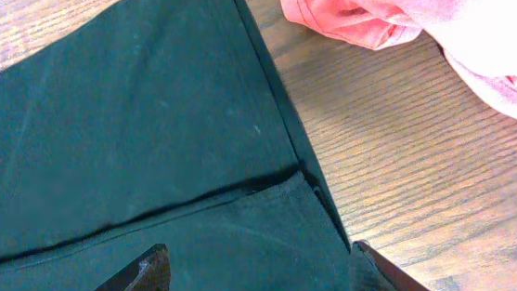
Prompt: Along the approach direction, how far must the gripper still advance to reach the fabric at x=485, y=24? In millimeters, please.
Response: 123mm.

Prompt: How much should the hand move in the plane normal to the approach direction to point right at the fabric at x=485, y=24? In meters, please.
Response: Right by 0.135m, up by 0.069m.

